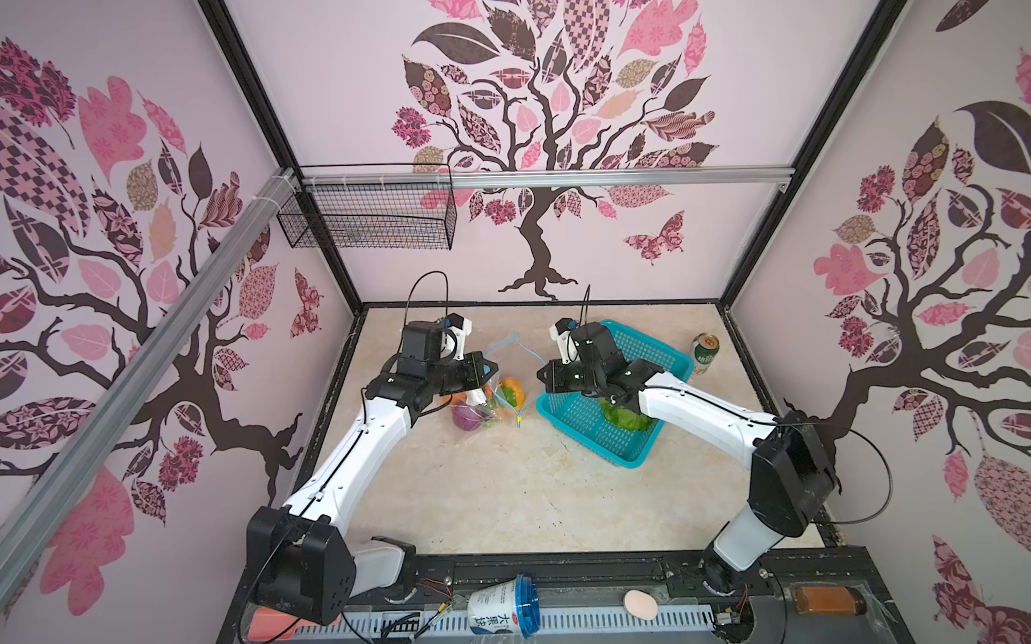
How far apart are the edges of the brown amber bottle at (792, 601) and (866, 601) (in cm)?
11.9
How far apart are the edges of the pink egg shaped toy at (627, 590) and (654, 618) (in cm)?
6.5
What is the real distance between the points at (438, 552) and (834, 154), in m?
1.210
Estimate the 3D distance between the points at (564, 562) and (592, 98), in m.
0.967
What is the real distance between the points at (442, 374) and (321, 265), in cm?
65.9
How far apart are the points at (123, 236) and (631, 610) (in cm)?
100.9
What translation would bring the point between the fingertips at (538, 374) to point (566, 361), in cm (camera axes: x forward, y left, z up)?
-8.4, -5.1, 3.2
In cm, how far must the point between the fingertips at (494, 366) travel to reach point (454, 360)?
12.7
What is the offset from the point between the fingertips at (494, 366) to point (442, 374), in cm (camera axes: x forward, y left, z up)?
-13.5, 8.0, -0.4
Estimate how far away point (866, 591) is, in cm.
74.1
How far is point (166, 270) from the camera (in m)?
0.618
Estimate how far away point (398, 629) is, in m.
0.739
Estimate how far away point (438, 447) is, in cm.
94.4
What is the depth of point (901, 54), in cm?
71.2
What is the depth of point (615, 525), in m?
0.829
